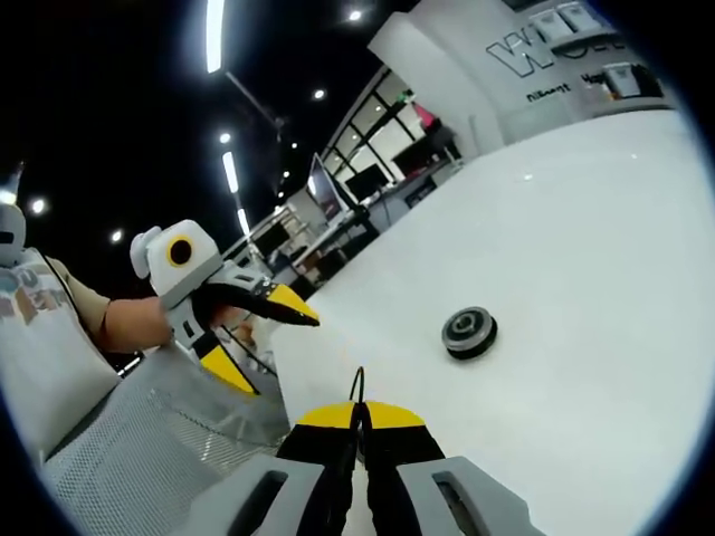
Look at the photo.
What depth would a depth sensor at the camera report for pixel (285, 338)?
=> About 49.2 cm
What depth would a depth sensor at the camera report for pixel (385, 181)?
=> About 262.4 cm
What depth would a depth sensor at the camera report for pixel (483, 375)?
=> About 13.9 cm
What depth would a depth sensor at the camera report for pixel (230, 285)?
=> About 19.6 cm
What depth would a depth sensor at the camera report for pixel (484, 442)?
=> About 9.8 cm
What depth would a depth sensor at the camera report for pixel (345, 159)?
=> About 409.0 cm
